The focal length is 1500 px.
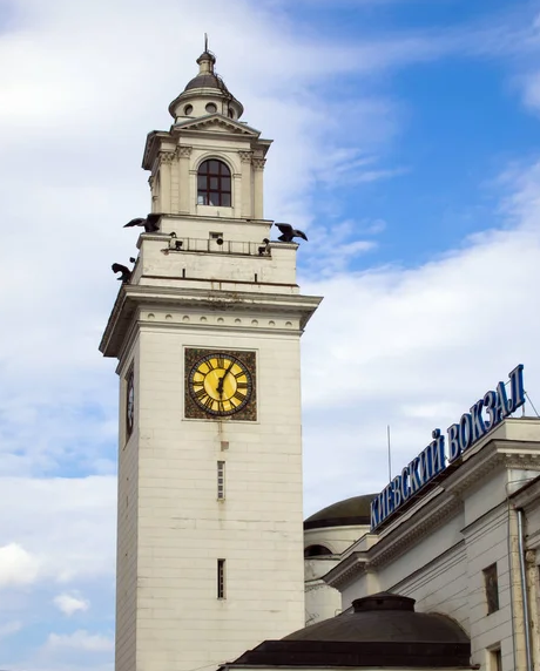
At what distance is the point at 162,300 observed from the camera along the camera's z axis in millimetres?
61588

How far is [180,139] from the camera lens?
217ft

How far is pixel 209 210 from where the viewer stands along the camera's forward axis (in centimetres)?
6567

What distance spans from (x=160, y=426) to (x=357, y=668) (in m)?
18.7

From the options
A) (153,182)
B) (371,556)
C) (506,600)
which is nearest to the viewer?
(506,600)

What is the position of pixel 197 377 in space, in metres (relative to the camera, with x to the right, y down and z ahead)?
(-2.96, 1.71, 61.38)

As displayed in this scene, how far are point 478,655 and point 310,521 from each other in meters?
31.9

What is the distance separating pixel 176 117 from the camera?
223ft

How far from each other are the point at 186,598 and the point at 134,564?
264cm

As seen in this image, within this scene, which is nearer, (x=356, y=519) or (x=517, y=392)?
(x=517, y=392)

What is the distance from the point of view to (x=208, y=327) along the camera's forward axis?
61998mm

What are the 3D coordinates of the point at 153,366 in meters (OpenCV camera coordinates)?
(-4.76, 1.27, 61.06)

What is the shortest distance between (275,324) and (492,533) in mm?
21354

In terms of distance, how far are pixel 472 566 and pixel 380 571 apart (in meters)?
12.2

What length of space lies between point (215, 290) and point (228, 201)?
559 centimetres

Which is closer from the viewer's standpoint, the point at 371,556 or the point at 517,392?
the point at 517,392

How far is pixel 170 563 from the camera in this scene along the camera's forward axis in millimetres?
58714

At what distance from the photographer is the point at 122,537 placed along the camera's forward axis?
62524 mm

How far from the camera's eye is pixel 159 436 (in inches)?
2375

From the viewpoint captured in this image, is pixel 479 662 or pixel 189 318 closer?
pixel 479 662

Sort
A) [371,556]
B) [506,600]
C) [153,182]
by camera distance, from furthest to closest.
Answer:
[153,182] → [371,556] → [506,600]

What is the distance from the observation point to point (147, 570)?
58.5 meters

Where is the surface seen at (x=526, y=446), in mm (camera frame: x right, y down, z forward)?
(7158, 3096, 41825)
